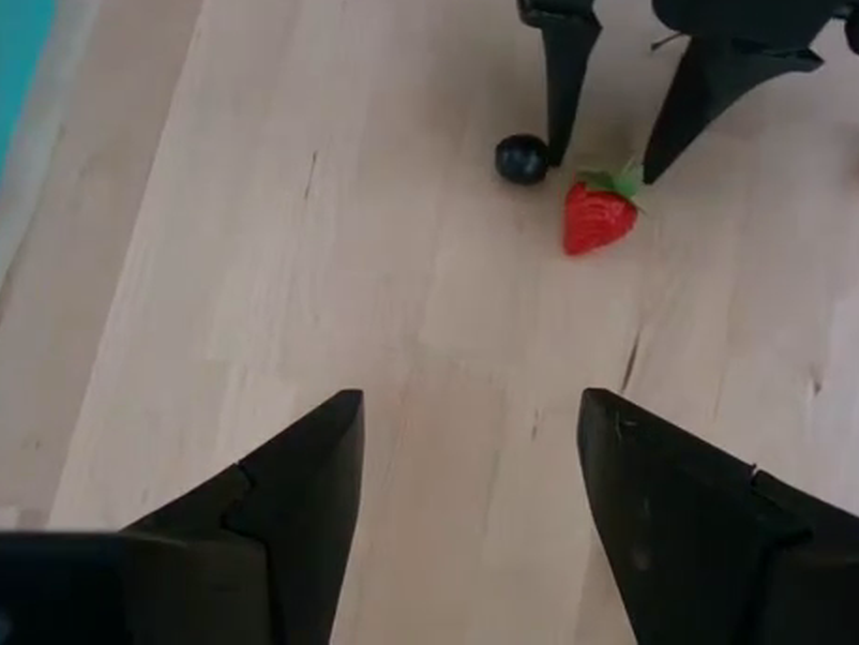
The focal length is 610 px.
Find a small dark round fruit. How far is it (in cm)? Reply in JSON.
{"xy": [522, 164], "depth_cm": 27.6}
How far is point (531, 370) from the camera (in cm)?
27.9
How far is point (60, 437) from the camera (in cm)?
26.7
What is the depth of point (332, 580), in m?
0.083
